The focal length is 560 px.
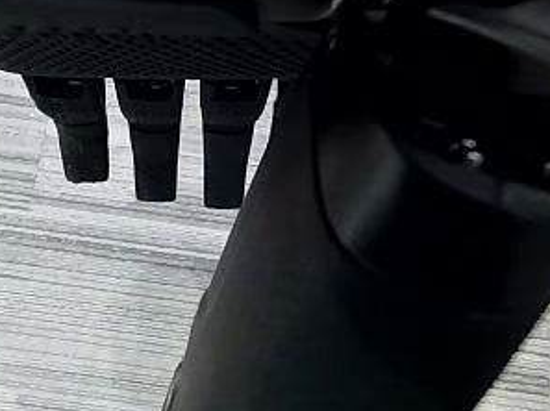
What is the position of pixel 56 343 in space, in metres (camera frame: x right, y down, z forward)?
(-0.190, 0.120, 0.475)

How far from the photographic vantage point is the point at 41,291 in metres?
0.48

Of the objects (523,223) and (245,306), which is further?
(245,306)

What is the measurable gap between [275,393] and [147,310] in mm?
440

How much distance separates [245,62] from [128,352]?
17.99 inches

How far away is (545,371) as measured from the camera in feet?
1.77

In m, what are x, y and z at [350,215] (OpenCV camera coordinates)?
(0.007, 0.001, 0.054)

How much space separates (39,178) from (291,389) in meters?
0.48

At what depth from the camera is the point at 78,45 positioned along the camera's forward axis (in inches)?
2.65

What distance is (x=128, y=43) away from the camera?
0.215 ft

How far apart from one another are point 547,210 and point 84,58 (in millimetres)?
57

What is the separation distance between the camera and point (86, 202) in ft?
1.64

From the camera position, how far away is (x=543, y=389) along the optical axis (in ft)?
1.76

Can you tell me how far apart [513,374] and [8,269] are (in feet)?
1.51

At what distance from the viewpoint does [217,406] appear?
0.270 feet

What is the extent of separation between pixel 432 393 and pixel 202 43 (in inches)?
1.83

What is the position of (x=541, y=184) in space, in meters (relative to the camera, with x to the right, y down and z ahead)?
(0.022, -0.002, 0.049)

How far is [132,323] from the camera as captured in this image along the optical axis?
1.601ft

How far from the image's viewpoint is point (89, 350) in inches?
18.84
